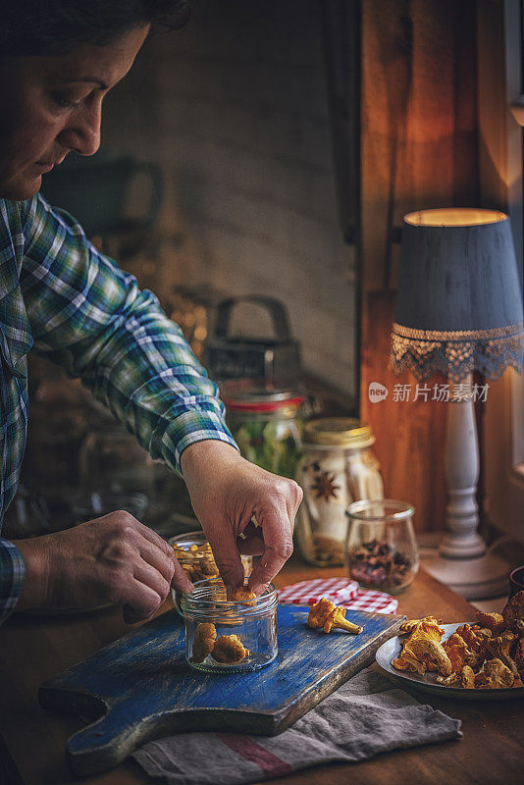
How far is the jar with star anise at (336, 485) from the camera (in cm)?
148.7
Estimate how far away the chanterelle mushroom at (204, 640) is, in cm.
106.7
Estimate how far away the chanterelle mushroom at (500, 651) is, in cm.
104.8
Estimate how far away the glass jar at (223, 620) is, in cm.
107.8
